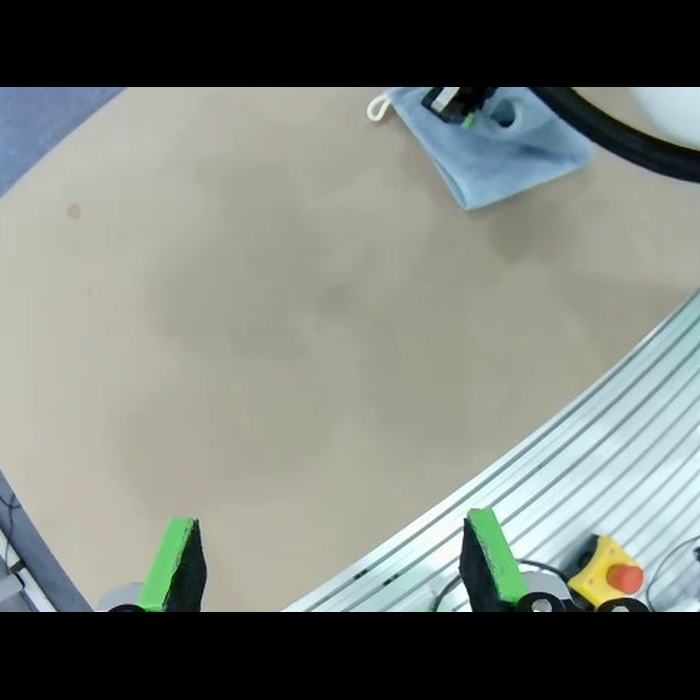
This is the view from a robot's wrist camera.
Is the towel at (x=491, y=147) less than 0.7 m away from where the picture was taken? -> Yes
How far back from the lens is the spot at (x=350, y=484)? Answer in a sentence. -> From where the picture was taken, the spot at (x=350, y=484) is about 0.50 m away.
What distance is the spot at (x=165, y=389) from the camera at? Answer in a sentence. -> The spot at (x=165, y=389) appears at a camera distance of 0.51 m.
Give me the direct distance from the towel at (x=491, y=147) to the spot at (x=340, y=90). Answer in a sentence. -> The vector from the towel at (x=491, y=147) to the spot at (x=340, y=90) has a length of 0.18 m.
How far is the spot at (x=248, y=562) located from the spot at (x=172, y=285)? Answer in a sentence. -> From the spot at (x=248, y=562) to the spot at (x=172, y=285) it is 0.30 m.
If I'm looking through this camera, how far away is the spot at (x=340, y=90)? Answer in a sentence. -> The z-distance from the camera to the spot at (x=340, y=90) is 0.53 m.
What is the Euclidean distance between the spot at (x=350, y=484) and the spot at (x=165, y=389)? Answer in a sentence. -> The distance separating the spot at (x=350, y=484) and the spot at (x=165, y=389) is roughly 0.21 m.
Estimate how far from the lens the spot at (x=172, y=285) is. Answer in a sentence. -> The z-distance from the camera to the spot at (x=172, y=285) is 0.52 m.
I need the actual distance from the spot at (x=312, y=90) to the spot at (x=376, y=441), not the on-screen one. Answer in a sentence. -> Measured point to point, the spot at (x=312, y=90) and the spot at (x=376, y=441) are 0.39 m apart.
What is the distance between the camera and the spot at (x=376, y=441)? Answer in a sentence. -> From where the picture was taken, the spot at (x=376, y=441) is about 0.50 m away.
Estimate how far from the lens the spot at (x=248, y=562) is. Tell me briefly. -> The depth at the spot at (x=248, y=562) is 0.49 m.
